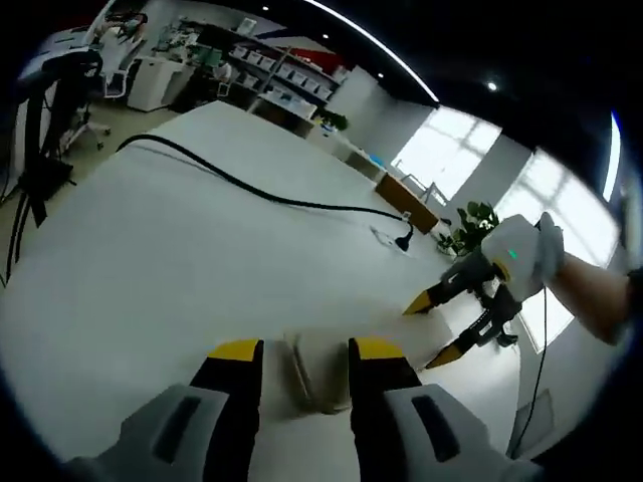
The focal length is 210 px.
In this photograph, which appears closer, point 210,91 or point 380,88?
point 210,91

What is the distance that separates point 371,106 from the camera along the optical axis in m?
3.959

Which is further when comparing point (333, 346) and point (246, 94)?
point (246, 94)

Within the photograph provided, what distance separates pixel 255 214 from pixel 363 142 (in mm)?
4678

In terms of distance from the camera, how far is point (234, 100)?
3478mm

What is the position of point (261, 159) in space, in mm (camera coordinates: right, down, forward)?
(-94, -147, 348)

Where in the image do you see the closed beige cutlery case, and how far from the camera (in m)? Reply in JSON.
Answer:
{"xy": [318, 372], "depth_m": 0.109}

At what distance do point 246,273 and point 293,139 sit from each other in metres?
0.612

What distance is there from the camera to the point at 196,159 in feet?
0.699

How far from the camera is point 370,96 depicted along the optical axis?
12.514 feet

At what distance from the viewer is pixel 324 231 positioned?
28.2 cm

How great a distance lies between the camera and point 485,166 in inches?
80.78

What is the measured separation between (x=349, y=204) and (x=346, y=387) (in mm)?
371

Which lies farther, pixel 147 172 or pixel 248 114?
pixel 248 114

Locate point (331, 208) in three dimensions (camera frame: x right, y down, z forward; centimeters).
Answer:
(2.5, -5.2, 32.6)

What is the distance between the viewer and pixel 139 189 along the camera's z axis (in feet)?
0.457

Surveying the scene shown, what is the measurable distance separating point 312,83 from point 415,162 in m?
2.710

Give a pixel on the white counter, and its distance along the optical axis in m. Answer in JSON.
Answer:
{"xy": [152, 260], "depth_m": 0.112}

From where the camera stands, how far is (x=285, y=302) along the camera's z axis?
158mm
